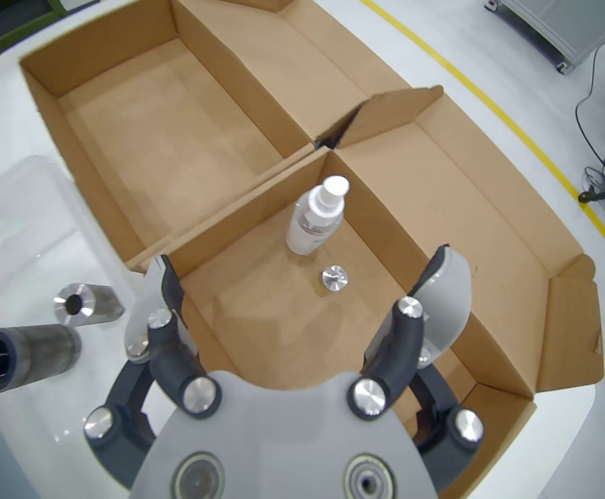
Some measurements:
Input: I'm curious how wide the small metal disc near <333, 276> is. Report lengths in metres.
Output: about 0.030 m
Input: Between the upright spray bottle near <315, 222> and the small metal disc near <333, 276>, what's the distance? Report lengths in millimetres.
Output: about 109 mm
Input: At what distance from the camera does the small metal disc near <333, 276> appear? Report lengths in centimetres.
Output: about 25.8 cm
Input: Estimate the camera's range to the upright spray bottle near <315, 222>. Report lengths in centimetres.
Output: about 16.8 cm
